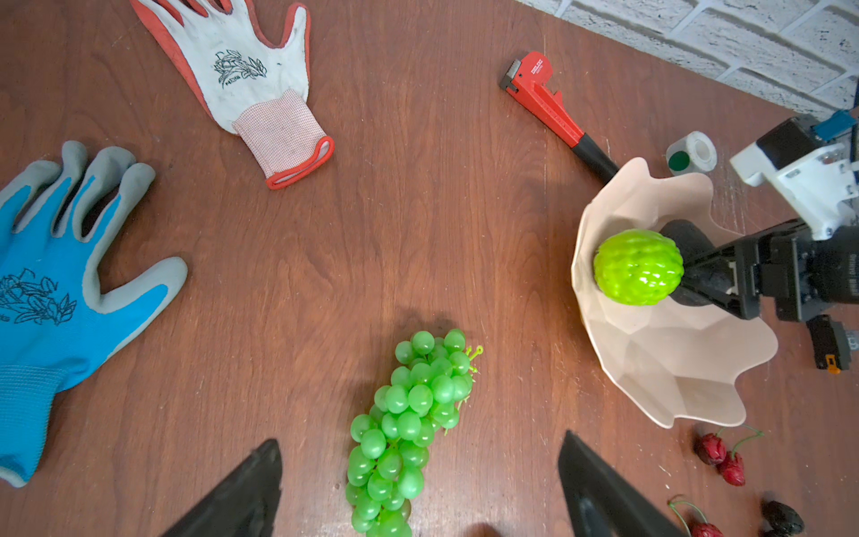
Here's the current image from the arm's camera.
(1) If air were blown at the bumpy lime-green ball from the outside inward toward the photo's middle, which way would the bumpy lime-green ball be pushed, left or right? Answer in JSON.
Solution: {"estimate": "left"}
(2) With y pointing up, when moving the mouse from the bumpy lime-green ball to the white glove, is the vertical offset negative or positive? Answer in JSON.
Solution: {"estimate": "positive"}
(3) Moving the bumpy lime-green ball only sideways to close the gap with the white glove, does it go right or left? Answer in JSON.
Solution: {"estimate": "left"}
(4) On which side should I place a label so it stays clear of the white glove, left or right? Answer in JSON.
Solution: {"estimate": "right"}
